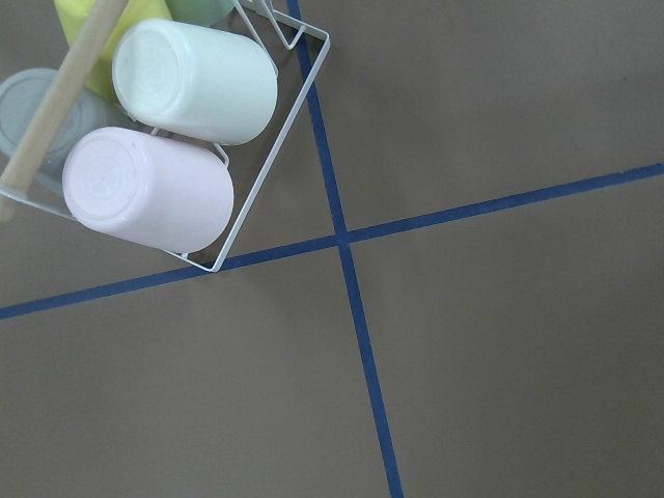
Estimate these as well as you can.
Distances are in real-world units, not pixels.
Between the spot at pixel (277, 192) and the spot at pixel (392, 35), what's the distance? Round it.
0.17 m
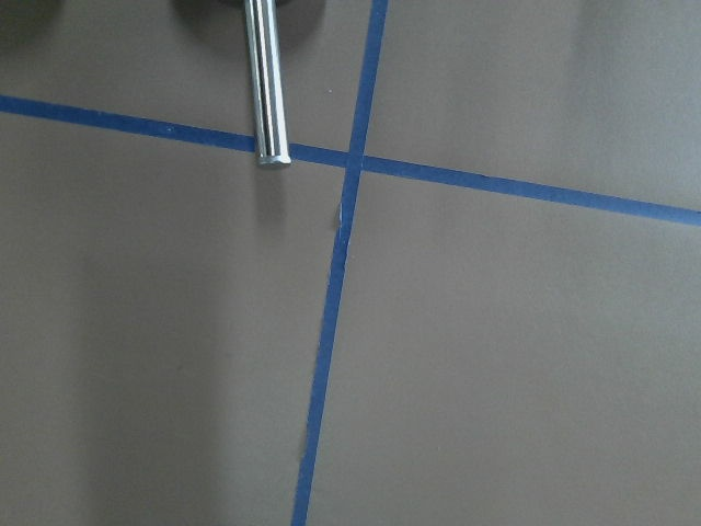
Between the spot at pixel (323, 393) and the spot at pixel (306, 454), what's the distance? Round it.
0.04 m
